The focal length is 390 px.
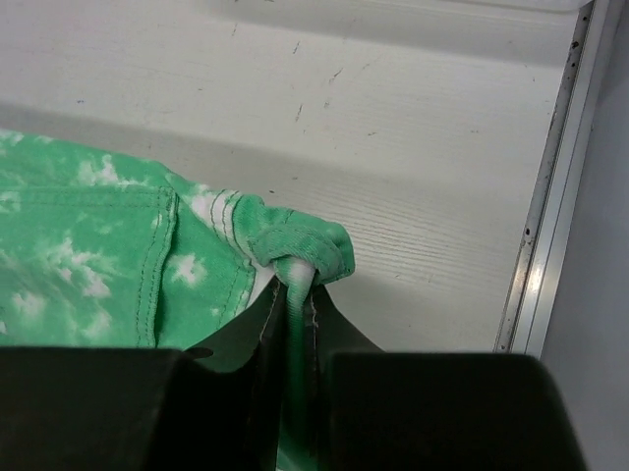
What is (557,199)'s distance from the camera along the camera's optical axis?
0.910 feet

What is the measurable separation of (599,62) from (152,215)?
0.33m

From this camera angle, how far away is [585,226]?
257mm

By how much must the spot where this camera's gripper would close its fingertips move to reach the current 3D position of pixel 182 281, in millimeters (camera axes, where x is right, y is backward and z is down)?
(-52, -19, 1)

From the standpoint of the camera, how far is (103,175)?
0.18 meters

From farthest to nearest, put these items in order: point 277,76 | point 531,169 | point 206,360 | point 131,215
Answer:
point 277,76 → point 531,169 → point 131,215 → point 206,360

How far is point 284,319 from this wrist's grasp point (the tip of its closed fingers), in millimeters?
35

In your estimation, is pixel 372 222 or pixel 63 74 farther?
pixel 63 74

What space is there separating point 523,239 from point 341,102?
0.17m

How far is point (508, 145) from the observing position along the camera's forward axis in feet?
0.92

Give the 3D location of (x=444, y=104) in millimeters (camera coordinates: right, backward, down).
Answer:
(100, -295, -106)

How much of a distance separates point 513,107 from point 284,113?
178 mm

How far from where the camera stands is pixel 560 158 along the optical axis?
0.28 m

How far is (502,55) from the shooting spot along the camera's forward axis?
11.40 inches

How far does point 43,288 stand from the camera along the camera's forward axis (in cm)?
19.6

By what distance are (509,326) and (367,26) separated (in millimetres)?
262

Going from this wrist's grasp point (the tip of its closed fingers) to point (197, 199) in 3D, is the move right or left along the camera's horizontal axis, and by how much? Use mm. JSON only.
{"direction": "left", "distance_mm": 44}

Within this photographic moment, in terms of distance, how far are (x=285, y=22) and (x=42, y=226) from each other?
25.9cm

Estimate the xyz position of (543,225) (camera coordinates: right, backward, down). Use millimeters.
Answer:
(166, -276, -12)

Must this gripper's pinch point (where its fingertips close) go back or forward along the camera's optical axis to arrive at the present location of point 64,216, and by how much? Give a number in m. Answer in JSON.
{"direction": "forward", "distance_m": 0.038}

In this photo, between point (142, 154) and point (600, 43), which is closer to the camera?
point (600, 43)

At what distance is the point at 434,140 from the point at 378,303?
5.18 inches

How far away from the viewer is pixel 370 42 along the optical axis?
1.032 feet

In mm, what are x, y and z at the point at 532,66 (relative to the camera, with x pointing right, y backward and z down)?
(162, -284, -131)

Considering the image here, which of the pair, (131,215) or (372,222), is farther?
(372,222)

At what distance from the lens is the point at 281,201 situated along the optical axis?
1.034ft

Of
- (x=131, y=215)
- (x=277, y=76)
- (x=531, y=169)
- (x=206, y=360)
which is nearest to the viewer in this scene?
(x=206, y=360)
